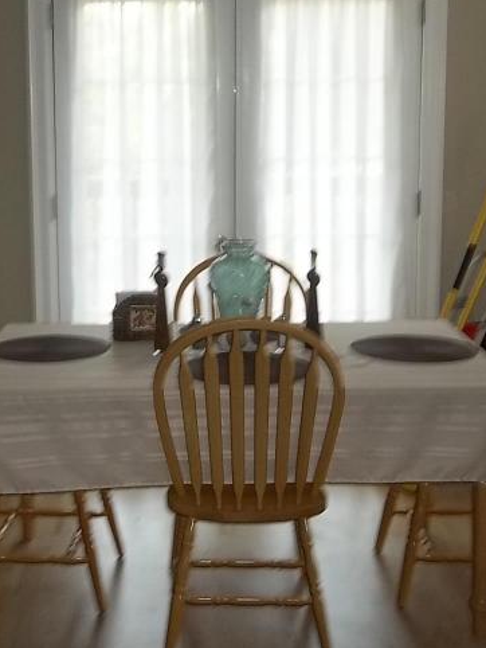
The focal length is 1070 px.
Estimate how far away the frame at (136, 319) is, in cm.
335.7
